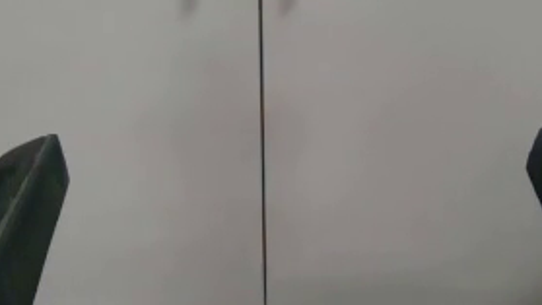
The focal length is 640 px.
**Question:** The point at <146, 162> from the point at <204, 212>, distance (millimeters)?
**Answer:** approx 83 mm

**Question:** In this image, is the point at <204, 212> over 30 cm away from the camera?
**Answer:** Yep.

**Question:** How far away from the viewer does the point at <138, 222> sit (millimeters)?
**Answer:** 641 mm.

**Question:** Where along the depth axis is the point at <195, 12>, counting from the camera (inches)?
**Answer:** Roughly 20.2 in.

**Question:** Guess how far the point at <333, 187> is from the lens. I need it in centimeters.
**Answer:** I'd estimate 62.0 cm.

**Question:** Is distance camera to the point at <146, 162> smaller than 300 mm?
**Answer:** Nope.

